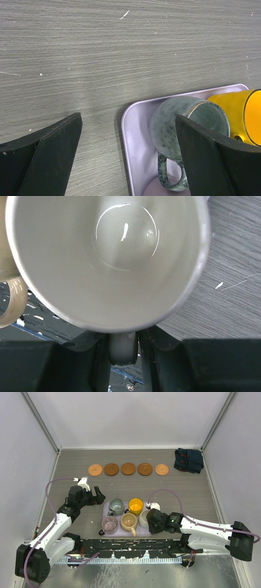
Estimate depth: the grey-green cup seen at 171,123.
About 196 mm.
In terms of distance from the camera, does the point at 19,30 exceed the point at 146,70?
No.
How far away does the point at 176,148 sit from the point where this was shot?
About 190 mm.
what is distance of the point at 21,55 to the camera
About 203 mm.
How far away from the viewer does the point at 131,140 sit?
About 249 mm.
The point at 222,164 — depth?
About 74 mm.
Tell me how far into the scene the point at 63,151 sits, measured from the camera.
About 108 mm.
